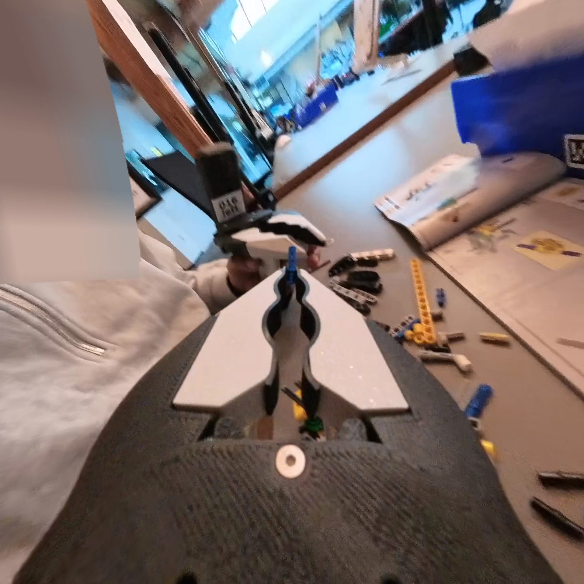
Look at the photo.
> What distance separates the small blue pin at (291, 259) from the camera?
Roughly 14.3 centimeters
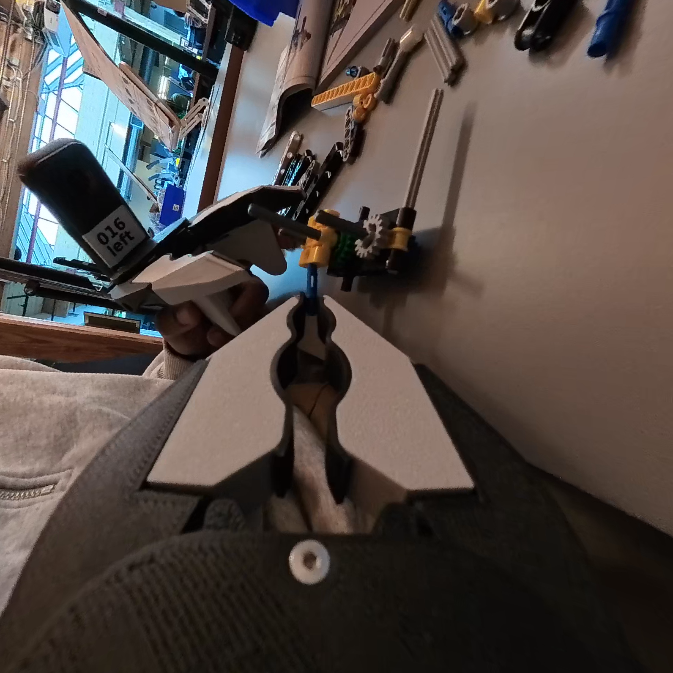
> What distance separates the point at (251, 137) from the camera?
Roughly 51.1 centimeters
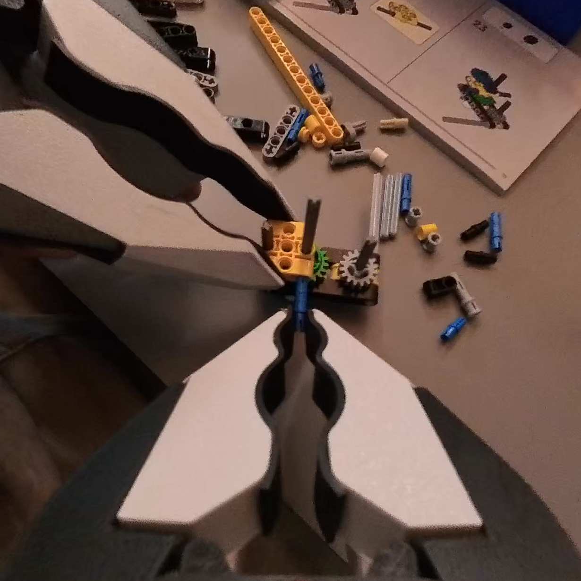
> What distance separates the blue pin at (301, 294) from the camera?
Roughly 16.0 centimeters
